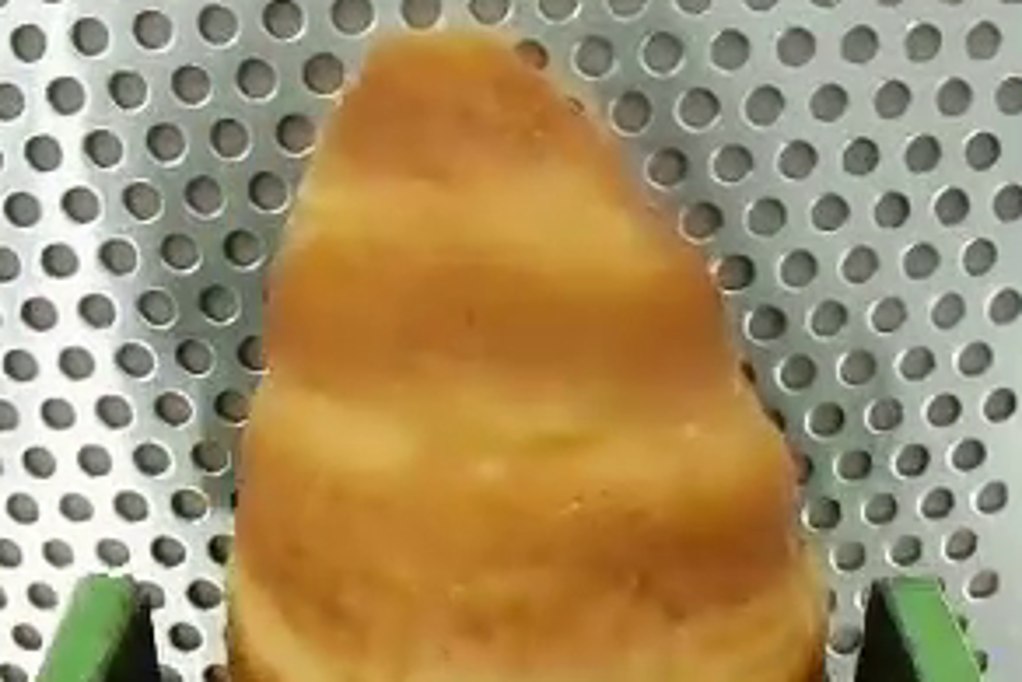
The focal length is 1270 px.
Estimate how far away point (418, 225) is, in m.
0.122
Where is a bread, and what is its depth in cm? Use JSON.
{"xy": [526, 610], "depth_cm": 11.7}
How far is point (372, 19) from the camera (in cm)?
14.9
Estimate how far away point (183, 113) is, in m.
0.151
